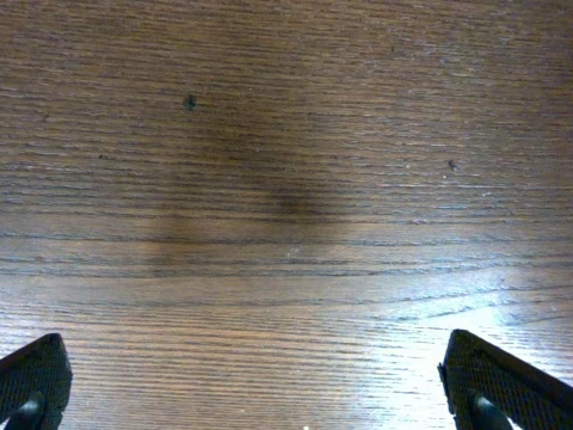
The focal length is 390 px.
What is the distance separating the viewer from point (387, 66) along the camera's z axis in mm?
116

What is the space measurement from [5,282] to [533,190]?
17.2 cm

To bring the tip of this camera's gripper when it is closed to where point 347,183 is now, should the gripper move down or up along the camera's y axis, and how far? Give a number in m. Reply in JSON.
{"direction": "up", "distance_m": 0.044}

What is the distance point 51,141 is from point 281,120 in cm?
6.8

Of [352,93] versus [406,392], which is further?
[406,392]

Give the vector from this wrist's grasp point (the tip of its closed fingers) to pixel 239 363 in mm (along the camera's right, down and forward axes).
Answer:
(-9, 17, 36)

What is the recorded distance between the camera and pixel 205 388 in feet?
0.43

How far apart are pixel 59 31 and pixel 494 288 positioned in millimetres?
158

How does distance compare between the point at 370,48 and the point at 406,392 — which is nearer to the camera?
the point at 370,48

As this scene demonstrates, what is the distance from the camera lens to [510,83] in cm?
12.1

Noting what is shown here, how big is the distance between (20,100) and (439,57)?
0.12m

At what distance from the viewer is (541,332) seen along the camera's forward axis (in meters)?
0.14

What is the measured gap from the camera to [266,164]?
11.8 cm

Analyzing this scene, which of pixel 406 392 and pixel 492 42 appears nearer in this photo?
pixel 492 42

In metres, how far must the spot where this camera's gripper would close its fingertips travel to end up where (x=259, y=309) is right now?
0.03

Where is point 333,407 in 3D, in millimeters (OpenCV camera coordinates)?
(17, 69, 139)

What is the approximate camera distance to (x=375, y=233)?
0.13 m

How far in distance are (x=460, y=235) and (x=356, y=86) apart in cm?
5.9

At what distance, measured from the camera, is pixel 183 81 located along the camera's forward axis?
110 mm

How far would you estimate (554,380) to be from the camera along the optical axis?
72mm

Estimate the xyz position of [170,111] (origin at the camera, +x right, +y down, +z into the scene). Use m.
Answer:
(-0.034, -0.030, 0.111)

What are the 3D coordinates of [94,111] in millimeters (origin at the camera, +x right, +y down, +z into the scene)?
(-56, -30, 109)

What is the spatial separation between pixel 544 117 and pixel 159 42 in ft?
0.39

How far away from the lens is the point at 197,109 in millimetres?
112

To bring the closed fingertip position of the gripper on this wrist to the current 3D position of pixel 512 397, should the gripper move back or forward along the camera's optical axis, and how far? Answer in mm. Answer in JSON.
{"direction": "back", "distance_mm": 22}
